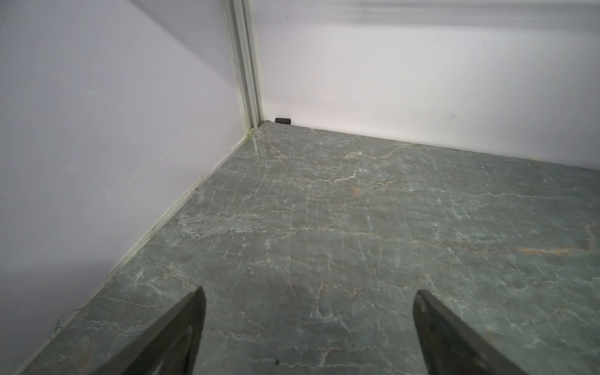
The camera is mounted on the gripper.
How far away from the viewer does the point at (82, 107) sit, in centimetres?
approx. 21.1 cm
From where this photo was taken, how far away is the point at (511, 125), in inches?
approx. 14.2 in
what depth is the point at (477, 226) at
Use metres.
approx. 0.255 m
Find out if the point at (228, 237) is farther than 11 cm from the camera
yep
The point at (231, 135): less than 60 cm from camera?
yep
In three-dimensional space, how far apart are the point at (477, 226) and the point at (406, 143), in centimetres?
approx. 18.2 cm
